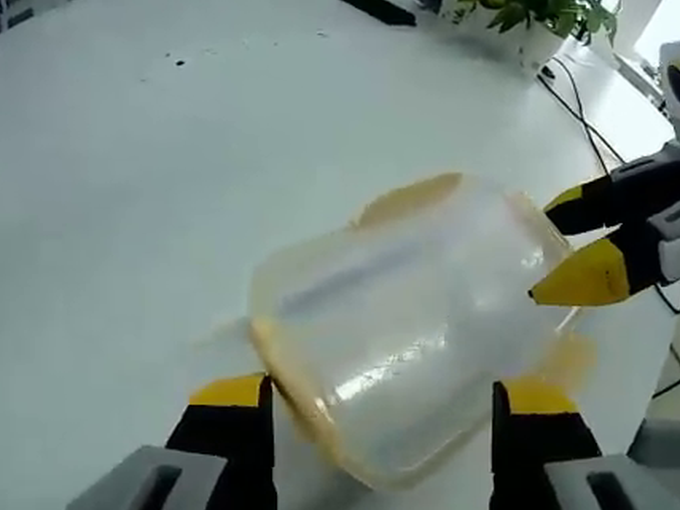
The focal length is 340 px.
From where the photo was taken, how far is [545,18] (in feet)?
1.356

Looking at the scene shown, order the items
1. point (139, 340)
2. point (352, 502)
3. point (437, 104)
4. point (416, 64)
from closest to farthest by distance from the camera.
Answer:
point (352, 502) < point (139, 340) < point (437, 104) < point (416, 64)

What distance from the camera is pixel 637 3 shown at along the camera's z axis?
202.8 centimetres

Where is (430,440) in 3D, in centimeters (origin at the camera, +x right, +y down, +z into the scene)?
(4.6, 10.3, 16.0)

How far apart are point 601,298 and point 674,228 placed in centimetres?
4.7

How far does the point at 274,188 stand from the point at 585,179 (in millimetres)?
396

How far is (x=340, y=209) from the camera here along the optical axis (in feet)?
0.815

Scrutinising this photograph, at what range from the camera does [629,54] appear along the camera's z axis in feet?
8.096

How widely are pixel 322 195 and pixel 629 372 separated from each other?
323 millimetres

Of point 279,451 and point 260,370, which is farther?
point 260,370

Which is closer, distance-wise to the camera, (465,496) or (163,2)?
(465,496)

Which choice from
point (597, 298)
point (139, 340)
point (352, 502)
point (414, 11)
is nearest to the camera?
point (597, 298)

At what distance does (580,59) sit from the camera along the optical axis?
0.821 metres

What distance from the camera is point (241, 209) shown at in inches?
9.10

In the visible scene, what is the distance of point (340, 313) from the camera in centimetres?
18.6

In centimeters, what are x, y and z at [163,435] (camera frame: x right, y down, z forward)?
(-10.0, 9.9, 14.6)

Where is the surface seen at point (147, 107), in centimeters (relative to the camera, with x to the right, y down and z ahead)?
(-19.6, -13.6, 26.9)

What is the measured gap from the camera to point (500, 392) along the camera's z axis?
0.304 ft

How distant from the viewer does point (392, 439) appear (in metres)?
0.157

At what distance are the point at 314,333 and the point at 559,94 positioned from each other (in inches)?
26.12

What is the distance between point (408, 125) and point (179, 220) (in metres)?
0.239

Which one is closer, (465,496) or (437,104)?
(465,496)

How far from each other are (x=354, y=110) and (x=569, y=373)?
0.312 meters
